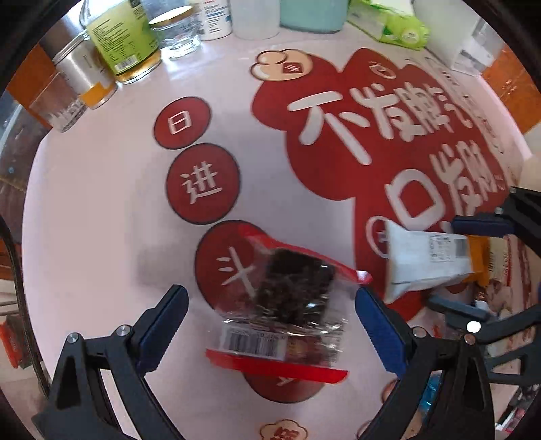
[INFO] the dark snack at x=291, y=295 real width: 38 millimeters
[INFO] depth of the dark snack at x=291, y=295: 110 millimeters
